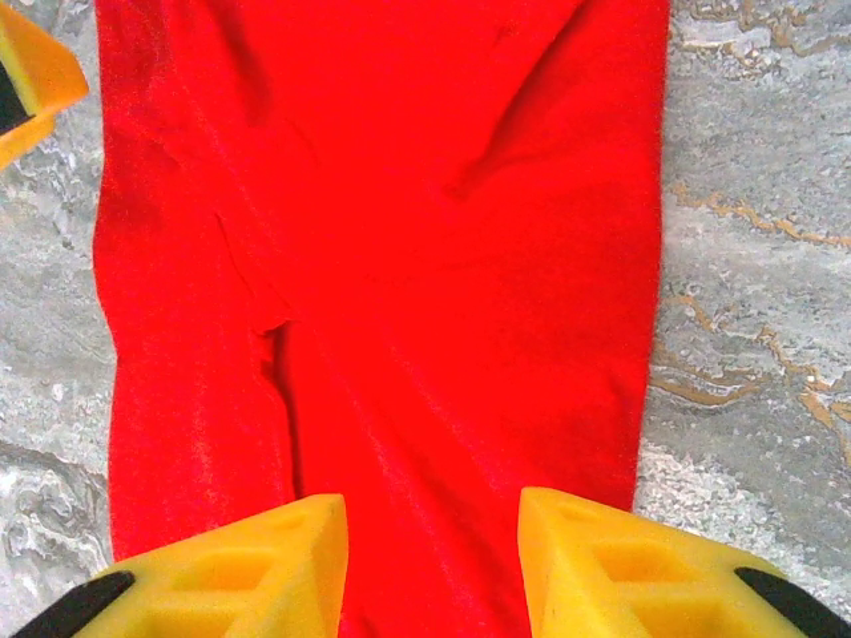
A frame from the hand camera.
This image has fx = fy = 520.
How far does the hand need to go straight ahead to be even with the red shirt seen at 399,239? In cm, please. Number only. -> 10.3
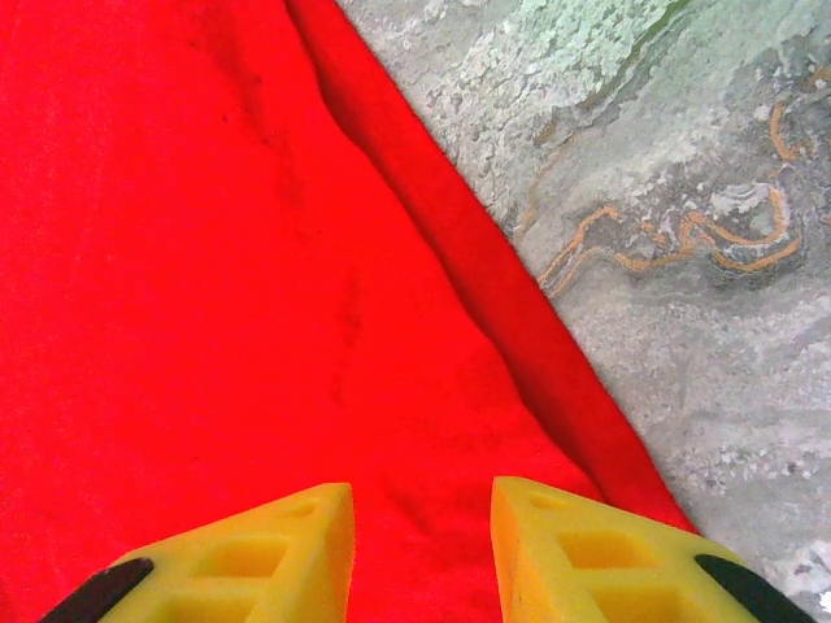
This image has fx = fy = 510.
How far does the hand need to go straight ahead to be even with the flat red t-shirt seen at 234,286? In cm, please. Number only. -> 10.2
